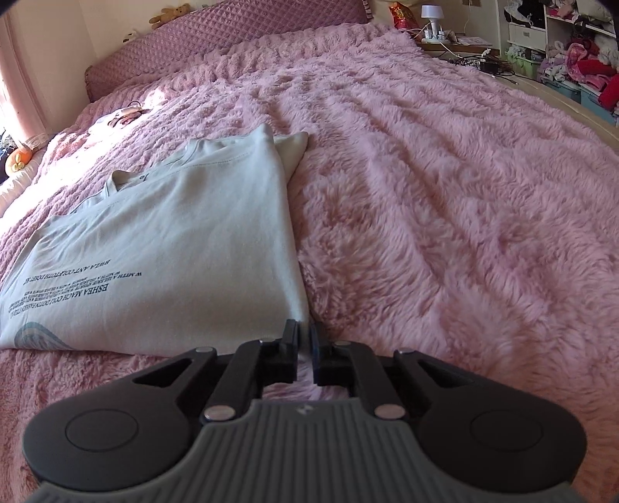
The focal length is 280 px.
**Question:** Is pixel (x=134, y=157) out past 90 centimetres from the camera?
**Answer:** No.

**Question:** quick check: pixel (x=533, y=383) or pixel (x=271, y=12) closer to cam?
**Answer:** The closer one is pixel (x=533, y=383).

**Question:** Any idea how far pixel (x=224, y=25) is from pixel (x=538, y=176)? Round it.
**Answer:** Around 189 centimetres.

